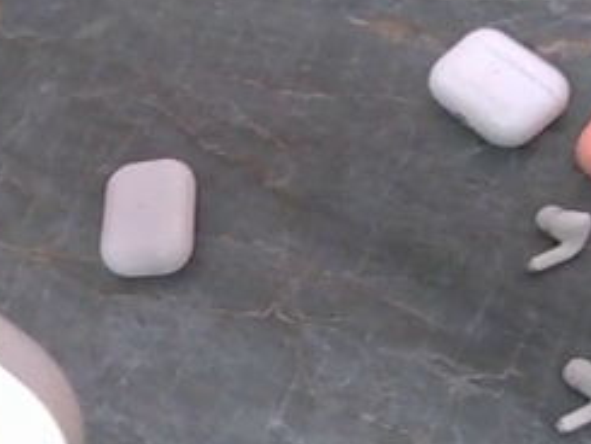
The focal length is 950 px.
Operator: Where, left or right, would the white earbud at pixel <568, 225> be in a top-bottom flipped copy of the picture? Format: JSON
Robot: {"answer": "right"}
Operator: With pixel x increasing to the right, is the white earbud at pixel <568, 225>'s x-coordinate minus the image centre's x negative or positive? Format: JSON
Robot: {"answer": "positive"}
